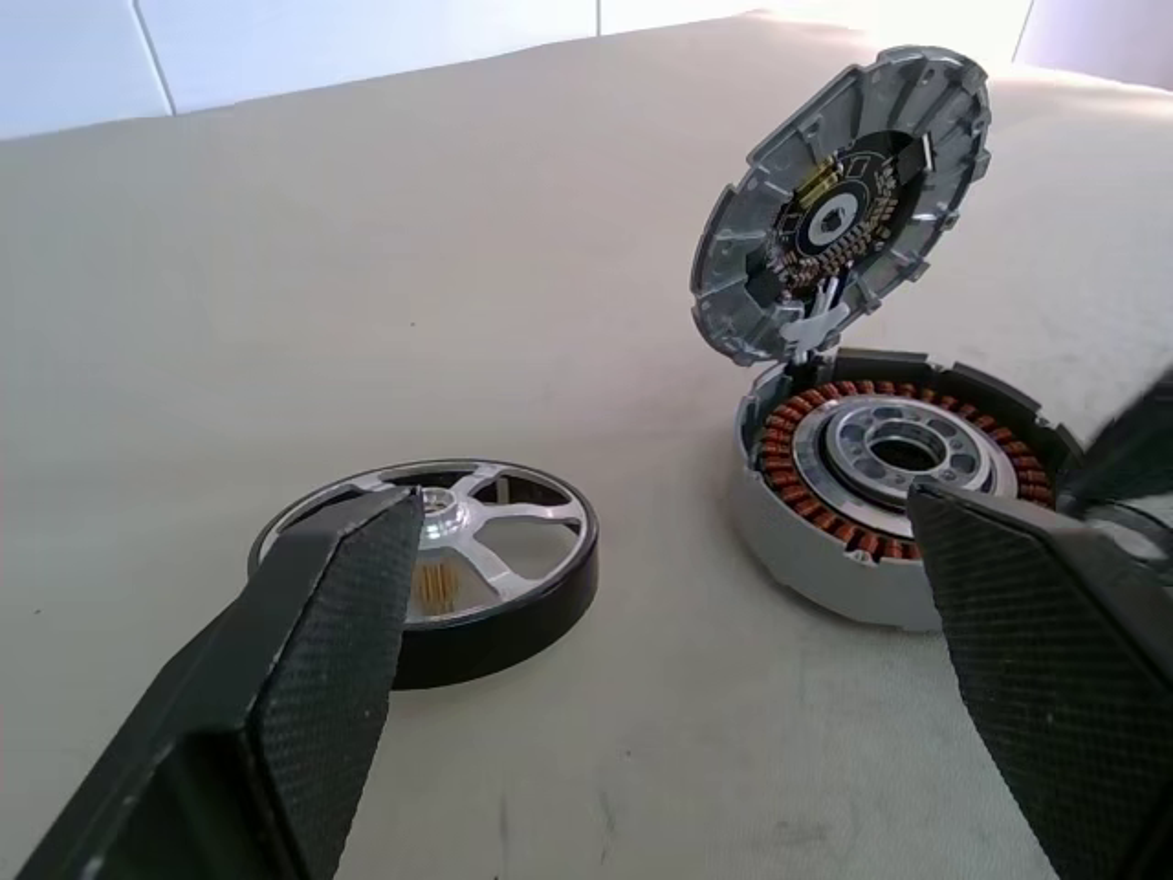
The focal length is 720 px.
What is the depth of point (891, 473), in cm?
19.1
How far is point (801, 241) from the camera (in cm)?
18.9
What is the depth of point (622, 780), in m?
0.156
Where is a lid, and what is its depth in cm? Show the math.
Location: (849, 193)
Edges: (701, 331), (983, 85)
Apparent size = √((983 − 701)² + (331 − 85)²) = 374 px
Physical size ≈ 8.7 cm
Depth = focal length × physical size / apparent size = 720 × 8.7 / 374 = 16.7 cm
